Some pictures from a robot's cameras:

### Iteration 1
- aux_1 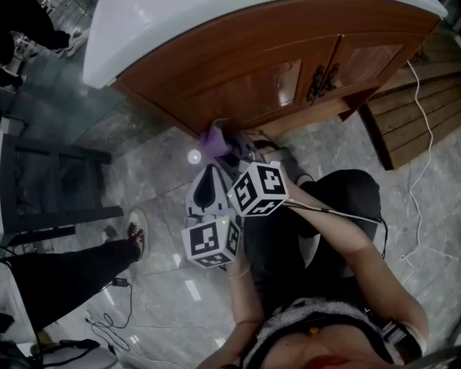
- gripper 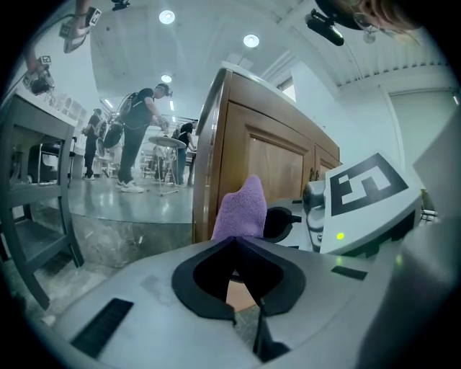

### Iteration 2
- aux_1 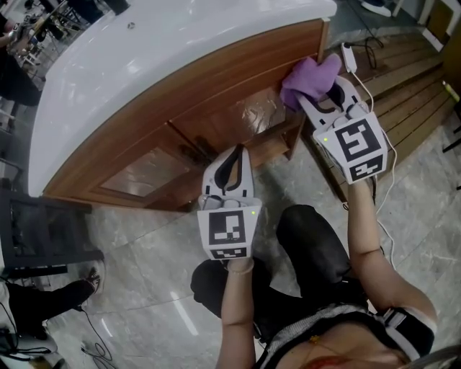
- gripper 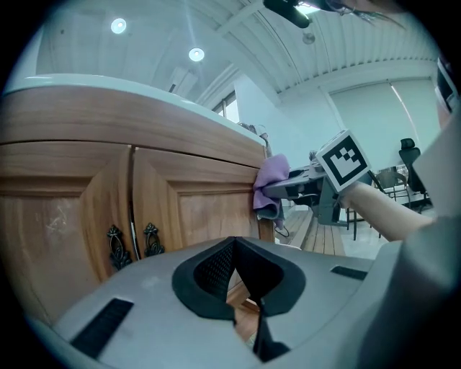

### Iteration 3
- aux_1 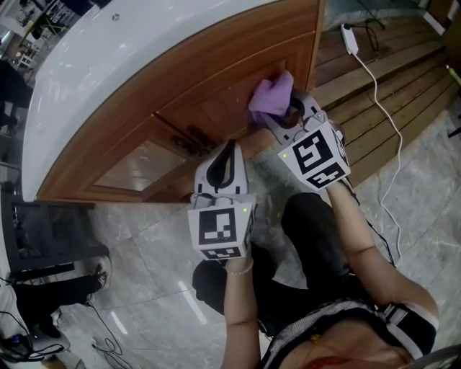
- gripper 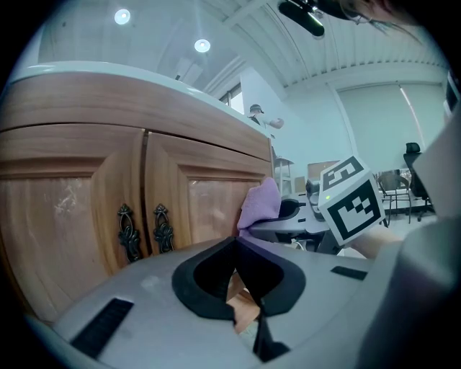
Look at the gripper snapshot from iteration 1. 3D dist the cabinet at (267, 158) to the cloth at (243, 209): 5.0 inches
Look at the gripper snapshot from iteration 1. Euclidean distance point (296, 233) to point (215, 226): 3.8 inches
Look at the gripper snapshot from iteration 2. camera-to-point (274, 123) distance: 88.4 inches
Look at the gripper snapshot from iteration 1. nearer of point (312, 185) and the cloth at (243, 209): point (312, 185)
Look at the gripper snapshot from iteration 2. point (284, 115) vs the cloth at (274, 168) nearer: the cloth at (274, 168)
